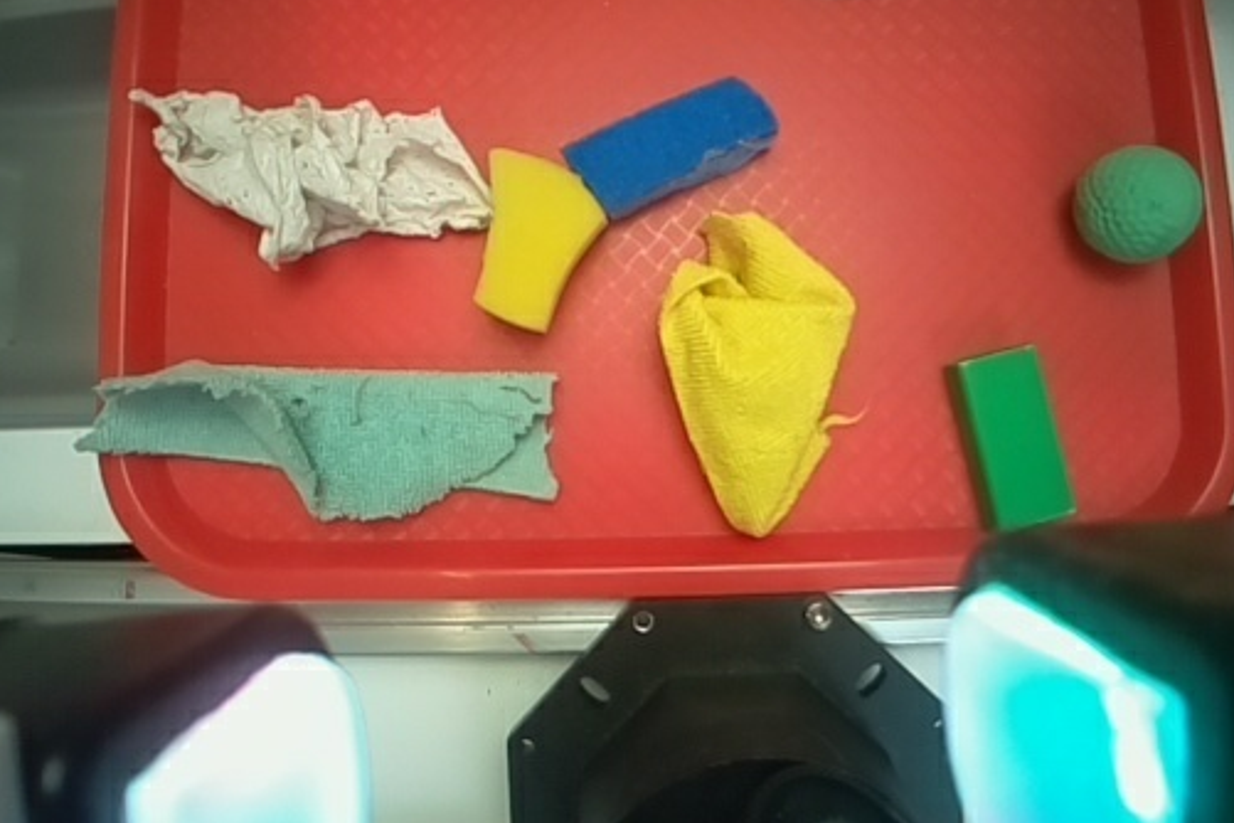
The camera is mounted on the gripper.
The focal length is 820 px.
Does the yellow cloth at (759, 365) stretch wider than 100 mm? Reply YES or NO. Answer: NO.
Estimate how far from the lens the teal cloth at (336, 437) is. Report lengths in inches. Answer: Approximately 11.2 in.
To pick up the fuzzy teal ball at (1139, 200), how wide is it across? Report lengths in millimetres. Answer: Somewhere near 42 mm.
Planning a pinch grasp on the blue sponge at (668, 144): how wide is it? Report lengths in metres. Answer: I'd estimate 0.030 m.
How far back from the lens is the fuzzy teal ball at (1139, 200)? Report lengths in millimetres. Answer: Maybe 271 mm.
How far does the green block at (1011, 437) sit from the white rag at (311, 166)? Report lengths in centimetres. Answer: Somewhere around 26.7 cm.
